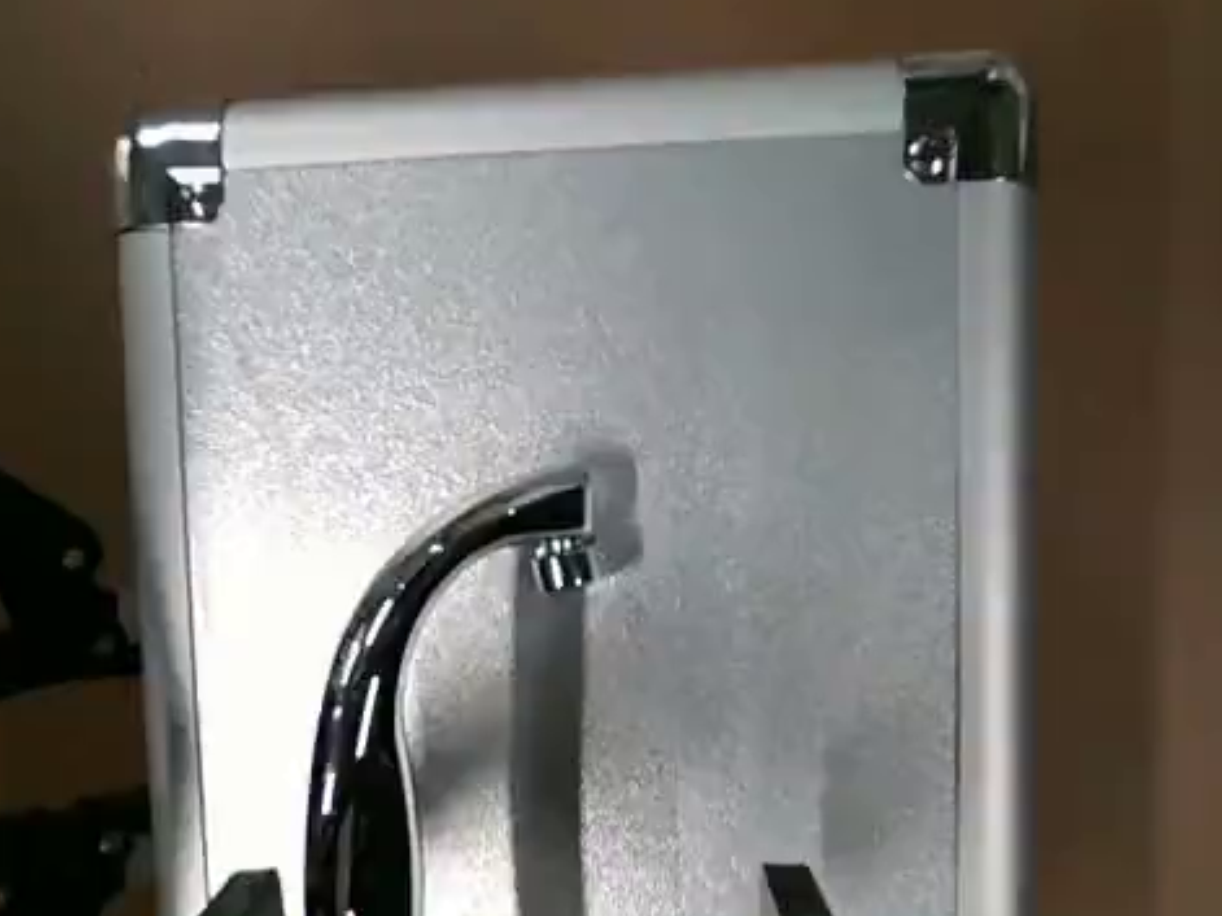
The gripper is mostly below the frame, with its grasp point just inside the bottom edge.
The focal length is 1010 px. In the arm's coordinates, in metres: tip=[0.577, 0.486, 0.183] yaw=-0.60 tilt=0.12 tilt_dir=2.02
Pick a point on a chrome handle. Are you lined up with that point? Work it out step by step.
Chrome handle: pixel (369, 792)
Where the gripper would land: (549, 842)
Gap right in the image: about -0.023 m
Gap up in the image: about 0.017 m
Image right, in the arm's axes = (cos(yaw), sin(yaw)) = (cos(-0.60), sin(-0.60)) = (0.825, -0.565)
Image up, in the arm's axes = (-sin(yaw), cos(yaw)) = (0.565, 0.825)
Move = gap right * image right + gap up * image up = -0.023 * (0.825, -0.565) + 0.017 * (0.565, 0.825) = (-0.009, 0.027) m
Goal = tip + move = (0.577, 0.486) + (-0.009, 0.027) = (0.568, 0.513) m
Distance to move = sqrt((-0.009)^2 + 0.027^2) = 0.028 m
Lined up (within 0.02 m)? 0.028 >= 0.02, so no
